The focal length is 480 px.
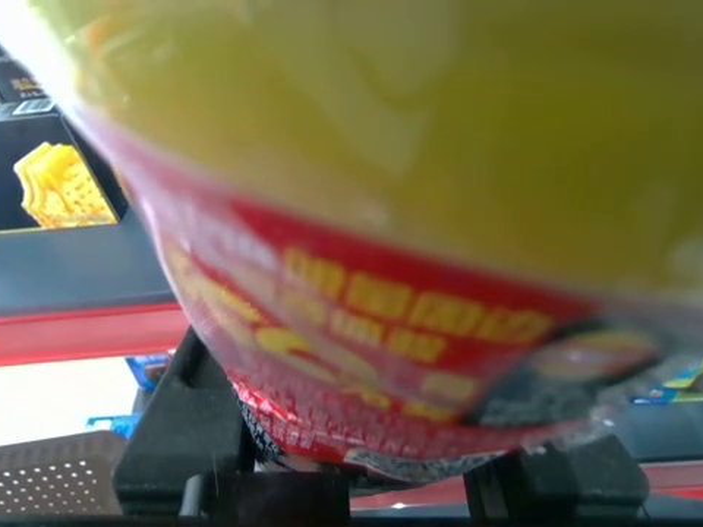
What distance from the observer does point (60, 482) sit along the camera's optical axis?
1.030 feet

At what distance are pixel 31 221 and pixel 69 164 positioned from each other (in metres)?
0.08

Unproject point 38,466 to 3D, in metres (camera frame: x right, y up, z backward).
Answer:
(-0.215, -0.140, -0.308)

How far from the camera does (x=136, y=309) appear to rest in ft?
1.08

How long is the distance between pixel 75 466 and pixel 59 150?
0.22m

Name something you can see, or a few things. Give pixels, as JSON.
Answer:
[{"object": "red-and-yellow round noodle cup", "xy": [428, 220]}]

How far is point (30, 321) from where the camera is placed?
33.0 cm

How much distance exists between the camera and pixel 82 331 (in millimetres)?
336

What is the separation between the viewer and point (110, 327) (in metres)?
0.34

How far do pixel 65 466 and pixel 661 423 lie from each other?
2.331 ft

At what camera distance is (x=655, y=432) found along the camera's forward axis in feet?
2.18

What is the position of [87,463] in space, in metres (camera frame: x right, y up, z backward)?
(-0.180, -0.136, -0.309)

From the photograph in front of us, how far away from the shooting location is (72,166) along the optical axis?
1.113 feet

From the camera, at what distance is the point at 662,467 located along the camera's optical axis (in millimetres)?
636
